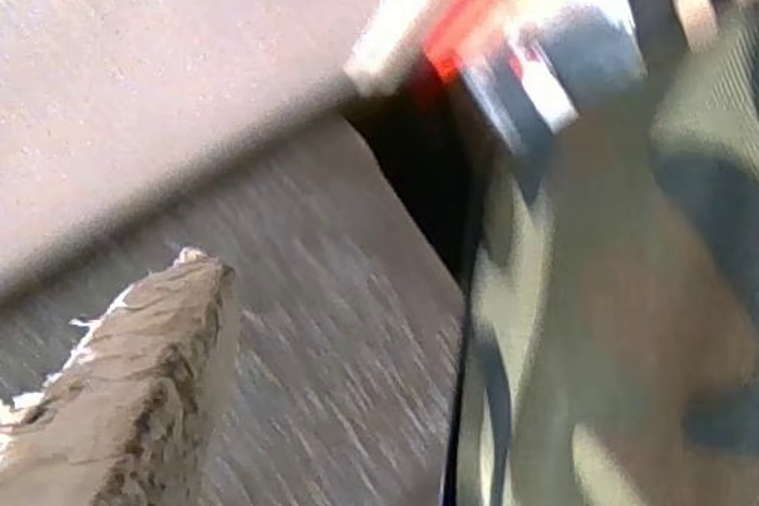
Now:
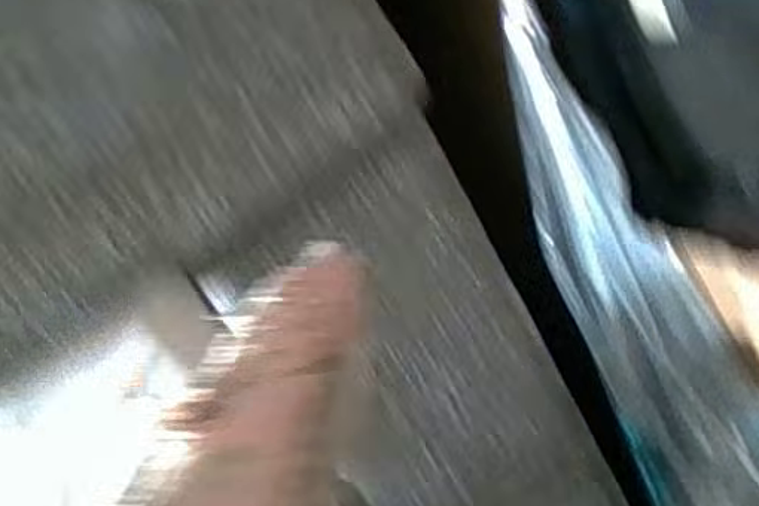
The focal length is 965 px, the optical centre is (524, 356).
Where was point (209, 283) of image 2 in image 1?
out of view
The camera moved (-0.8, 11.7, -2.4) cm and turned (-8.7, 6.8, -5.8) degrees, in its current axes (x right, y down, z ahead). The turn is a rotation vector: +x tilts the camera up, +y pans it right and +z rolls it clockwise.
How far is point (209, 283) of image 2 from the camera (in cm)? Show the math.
Match in image 1: out of view, so can't triangulate
Estimated depth: about 69.3 cm
